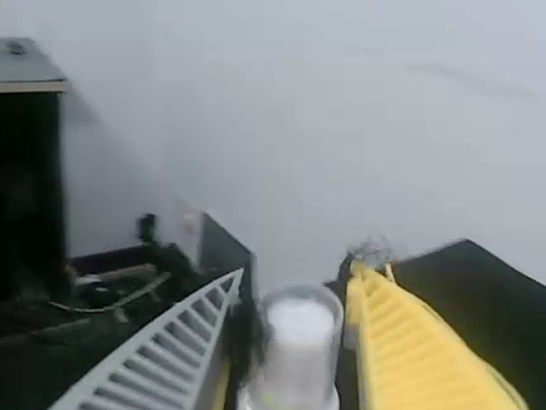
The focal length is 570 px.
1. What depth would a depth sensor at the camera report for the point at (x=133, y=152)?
1.88 m.
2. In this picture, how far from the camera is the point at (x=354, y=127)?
0.95 m.
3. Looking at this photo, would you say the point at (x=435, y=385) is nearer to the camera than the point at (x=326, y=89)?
Yes.
